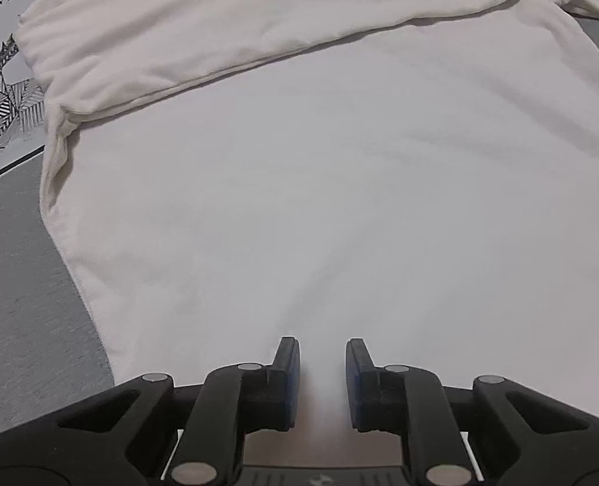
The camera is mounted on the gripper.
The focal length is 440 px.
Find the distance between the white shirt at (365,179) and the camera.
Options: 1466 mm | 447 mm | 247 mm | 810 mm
247 mm
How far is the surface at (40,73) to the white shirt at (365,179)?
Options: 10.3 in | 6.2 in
10.3 in
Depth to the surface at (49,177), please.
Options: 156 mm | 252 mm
252 mm
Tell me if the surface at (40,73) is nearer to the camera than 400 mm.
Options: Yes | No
Yes
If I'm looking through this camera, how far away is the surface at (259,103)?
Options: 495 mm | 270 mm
270 mm
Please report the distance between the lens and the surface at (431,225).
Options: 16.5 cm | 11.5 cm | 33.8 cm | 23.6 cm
23.6 cm
